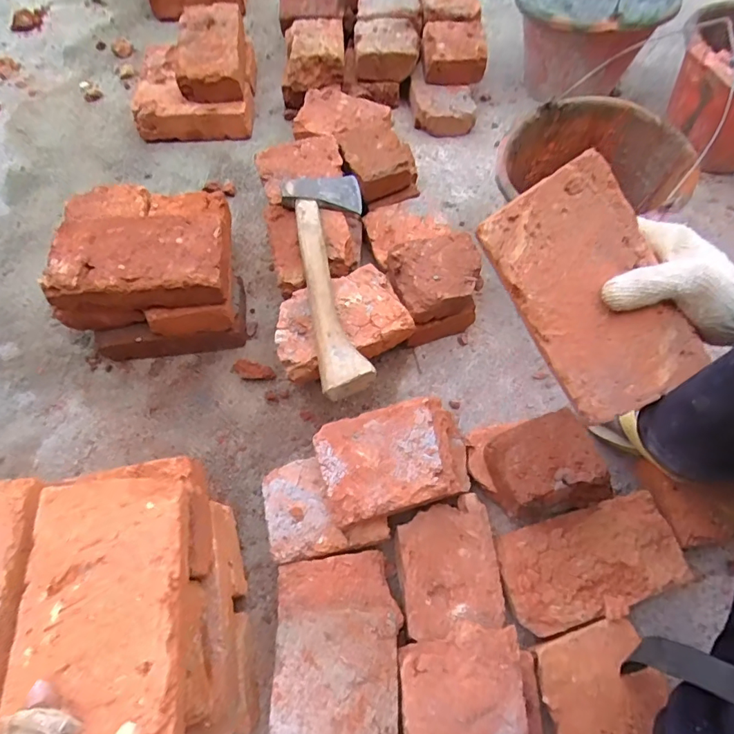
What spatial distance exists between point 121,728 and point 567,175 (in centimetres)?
46.6

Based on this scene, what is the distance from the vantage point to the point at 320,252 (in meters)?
0.58

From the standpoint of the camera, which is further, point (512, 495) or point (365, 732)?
point (512, 495)

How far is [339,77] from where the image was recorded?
0.79 metres

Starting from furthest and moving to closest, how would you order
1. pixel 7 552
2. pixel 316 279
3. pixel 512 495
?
pixel 316 279 > pixel 512 495 > pixel 7 552

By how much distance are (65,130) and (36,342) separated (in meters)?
0.41

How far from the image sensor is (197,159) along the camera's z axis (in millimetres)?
799

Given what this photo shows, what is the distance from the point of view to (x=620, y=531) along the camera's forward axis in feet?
1.69

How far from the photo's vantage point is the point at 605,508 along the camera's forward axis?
0.52 m

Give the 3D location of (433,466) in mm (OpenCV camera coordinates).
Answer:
(68, 103, 496)

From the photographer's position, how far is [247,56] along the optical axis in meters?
0.83

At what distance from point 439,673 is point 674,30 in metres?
1.09

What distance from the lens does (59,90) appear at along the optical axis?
86.2 cm

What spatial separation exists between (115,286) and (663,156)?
710 mm

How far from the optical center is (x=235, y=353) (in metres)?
0.66

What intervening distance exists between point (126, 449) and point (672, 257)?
1.986 ft

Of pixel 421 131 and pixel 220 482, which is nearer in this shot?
pixel 220 482

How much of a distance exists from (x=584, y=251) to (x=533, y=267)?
0.04m

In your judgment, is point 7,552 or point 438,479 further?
point 438,479

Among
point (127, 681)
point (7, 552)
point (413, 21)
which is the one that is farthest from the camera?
point (413, 21)

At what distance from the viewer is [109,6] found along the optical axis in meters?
0.96

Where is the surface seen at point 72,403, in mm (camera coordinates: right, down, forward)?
(-380, 48, 619)

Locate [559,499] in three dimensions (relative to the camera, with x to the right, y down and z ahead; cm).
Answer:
(19.9, 13.7, 49.6)
